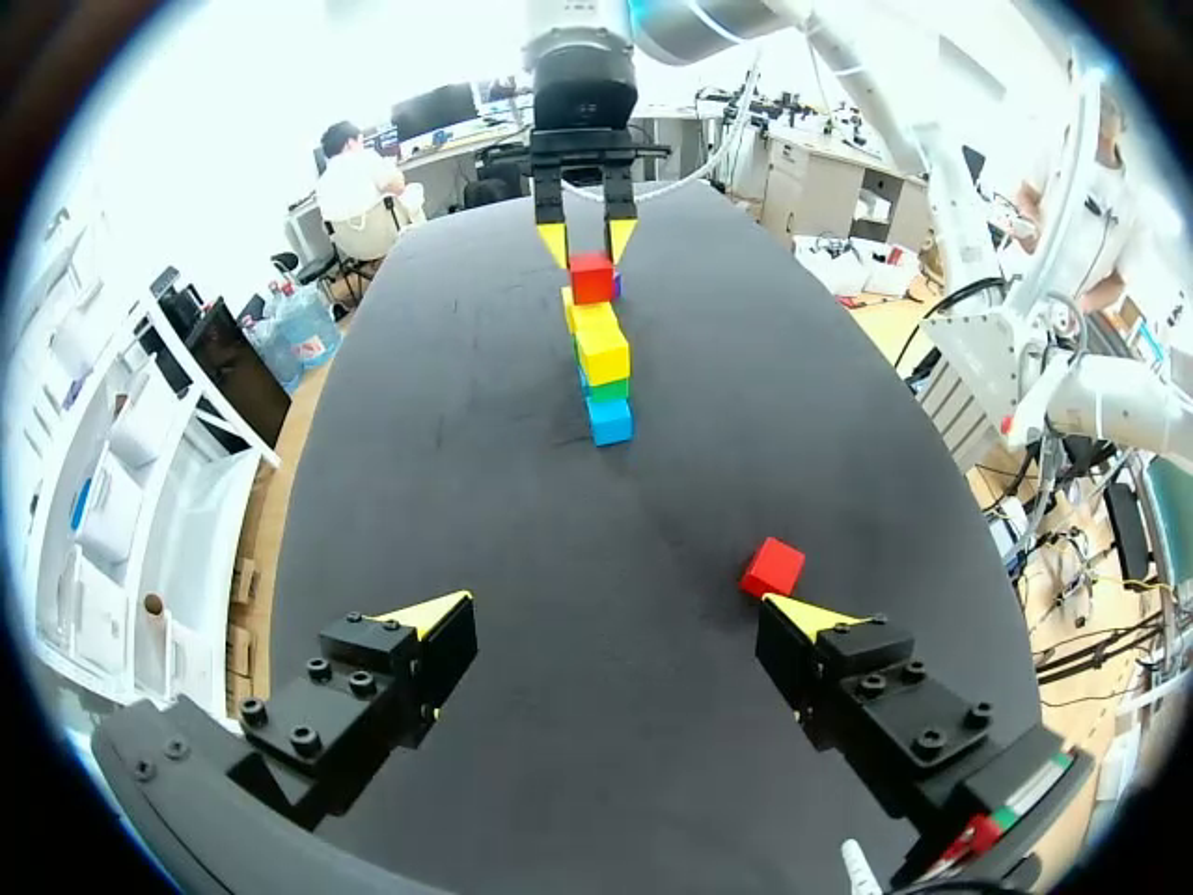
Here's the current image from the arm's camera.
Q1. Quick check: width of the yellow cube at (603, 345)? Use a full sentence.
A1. Width-wise, the yellow cube at (603, 345) comes in at 33 mm.

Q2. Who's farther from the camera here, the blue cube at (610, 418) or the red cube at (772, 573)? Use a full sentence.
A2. When the blue cube at (610, 418) and the red cube at (772, 573) are compared by camera distance, the farther is the blue cube.

